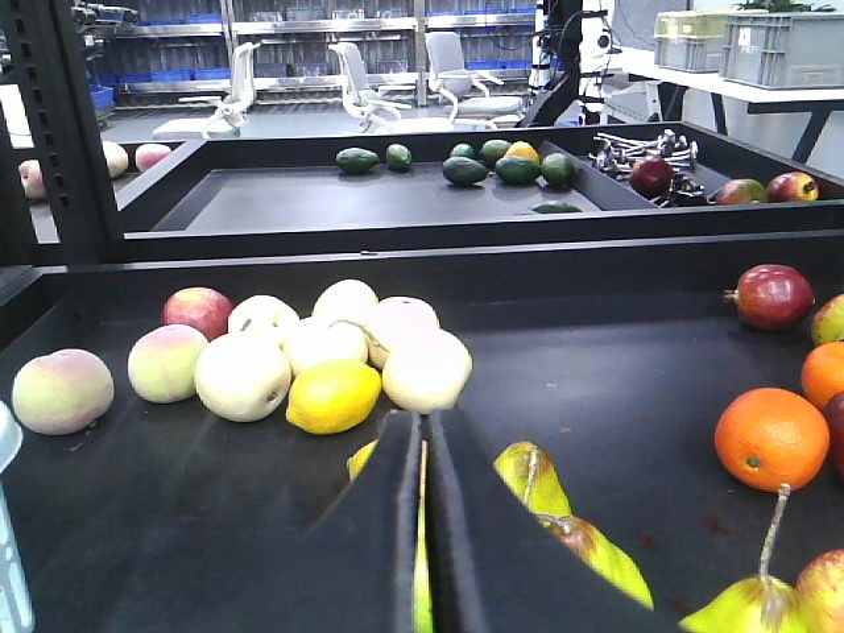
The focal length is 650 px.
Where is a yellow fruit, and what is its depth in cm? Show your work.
Position in the image: (332, 396)
Edges: (289, 396), (377, 396)
Size in the image = 377 - 289 = 88 px
True size ≈ 8.0 cm
Distance = focal length * true size / size in the image = 650 * 8.0 / 88 = 59.1 cm
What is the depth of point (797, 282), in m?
0.73
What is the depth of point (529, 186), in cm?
136.9
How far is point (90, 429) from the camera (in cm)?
61.9
